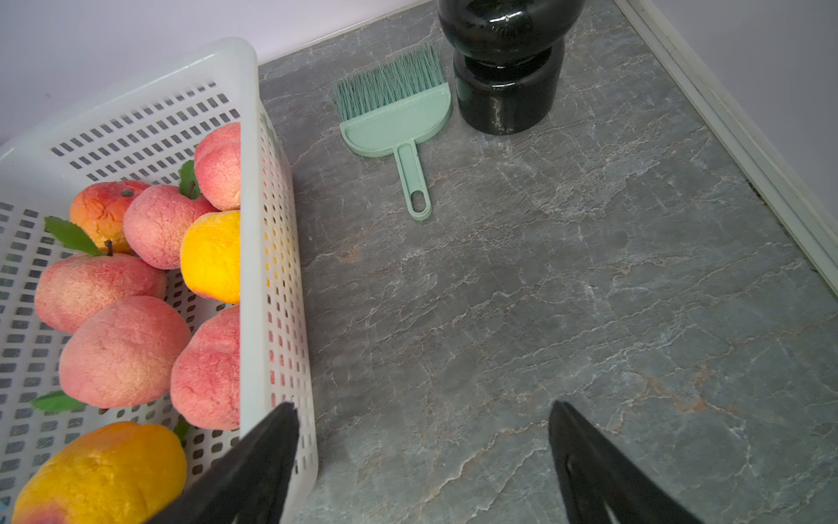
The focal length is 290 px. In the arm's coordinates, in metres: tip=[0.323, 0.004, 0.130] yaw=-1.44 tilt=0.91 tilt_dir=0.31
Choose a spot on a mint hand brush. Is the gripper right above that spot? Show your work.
Mint hand brush: at (393, 123)
Spot straight below the gripper: (461, 410)
Gap right in the picture ≈ -0.056 m
Gap up in the picture ≈ 0.244 m
Picture right, in the arm's axes = (cos(yaw), sin(yaw)) = (cos(-1.44), sin(-1.44)) = (0.130, -0.991)
Picture up, in the arm's axes = (-sin(yaw), cos(yaw)) = (0.991, 0.130)
Move = gap right * picture right + gap up * picture up = -0.056 * (0.130, -0.991) + 0.244 * (0.991, 0.130) = (0.235, 0.087) m
Goal = tip + move = (0.323, 0.004) + (0.235, 0.087) = (0.558, 0.091) m
Distance to move = sqrt(0.235^2 + 0.087^2) = 0.251 m
Lined up (within 0.02 m)? 0.251 >= 0.02, so no
